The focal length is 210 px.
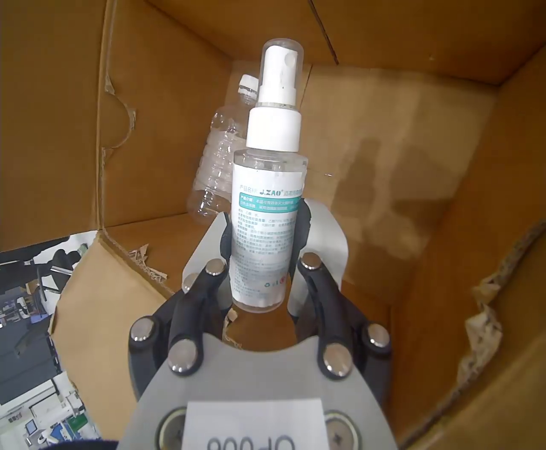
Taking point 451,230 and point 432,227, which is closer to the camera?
point 451,230

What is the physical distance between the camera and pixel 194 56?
0.222 m

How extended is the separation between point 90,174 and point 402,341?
0.978ft

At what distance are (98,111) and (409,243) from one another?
0.314m

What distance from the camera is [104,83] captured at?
16.8 cm

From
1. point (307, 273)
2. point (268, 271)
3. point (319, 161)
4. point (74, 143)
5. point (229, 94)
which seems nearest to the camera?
point (307, 273)

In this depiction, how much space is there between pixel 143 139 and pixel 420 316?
29.1 cm

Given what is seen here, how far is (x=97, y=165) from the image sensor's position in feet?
0.616

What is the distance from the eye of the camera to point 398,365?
5.10 inches

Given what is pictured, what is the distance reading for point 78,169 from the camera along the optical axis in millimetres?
177

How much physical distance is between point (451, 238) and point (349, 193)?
3.96 inches

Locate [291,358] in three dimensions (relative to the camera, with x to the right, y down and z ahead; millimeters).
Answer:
(8, 41, 58)

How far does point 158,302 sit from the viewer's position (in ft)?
0.512

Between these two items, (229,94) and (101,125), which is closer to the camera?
(101,125)

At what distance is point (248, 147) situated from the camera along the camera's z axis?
0.347ft

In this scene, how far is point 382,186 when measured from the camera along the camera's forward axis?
0.200 meters

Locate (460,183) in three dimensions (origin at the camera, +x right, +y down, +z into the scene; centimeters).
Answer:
(17.3, -3.0, 16.5)
